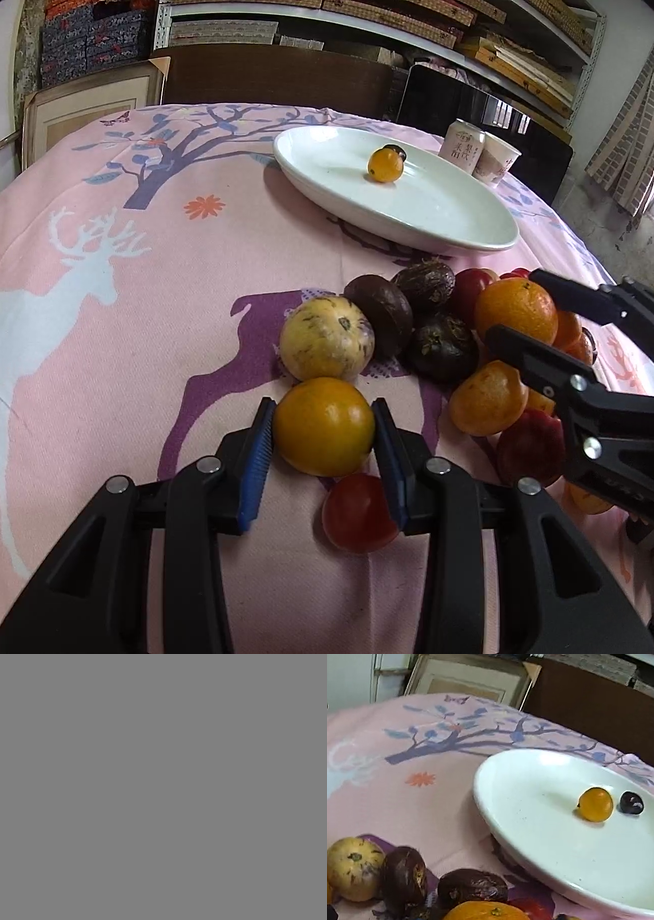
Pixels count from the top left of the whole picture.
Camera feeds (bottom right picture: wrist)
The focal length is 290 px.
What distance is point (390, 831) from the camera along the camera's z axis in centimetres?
23.1

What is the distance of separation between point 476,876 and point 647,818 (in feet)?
0.867

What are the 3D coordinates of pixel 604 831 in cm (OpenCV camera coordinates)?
(12.1, 4.3, 29.1)

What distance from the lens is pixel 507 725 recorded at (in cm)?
54.5

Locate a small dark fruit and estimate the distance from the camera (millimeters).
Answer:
(632, 803), 329 millimeters

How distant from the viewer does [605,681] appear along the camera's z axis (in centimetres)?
107.9

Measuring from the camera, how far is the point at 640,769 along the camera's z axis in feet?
1.734

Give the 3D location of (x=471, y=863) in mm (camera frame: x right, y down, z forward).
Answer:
(-15, 58, 216)

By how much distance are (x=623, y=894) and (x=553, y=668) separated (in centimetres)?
115.3

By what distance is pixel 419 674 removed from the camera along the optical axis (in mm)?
1436

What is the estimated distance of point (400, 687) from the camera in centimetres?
152.0

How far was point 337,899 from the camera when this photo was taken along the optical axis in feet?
0.531

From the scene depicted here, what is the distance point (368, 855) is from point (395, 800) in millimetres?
117

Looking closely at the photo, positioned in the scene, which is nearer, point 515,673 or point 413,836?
point 413,836

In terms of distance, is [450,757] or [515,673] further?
[515,673]

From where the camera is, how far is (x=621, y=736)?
1085mm

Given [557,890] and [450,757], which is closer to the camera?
[557,890]

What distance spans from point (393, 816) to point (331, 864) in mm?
101
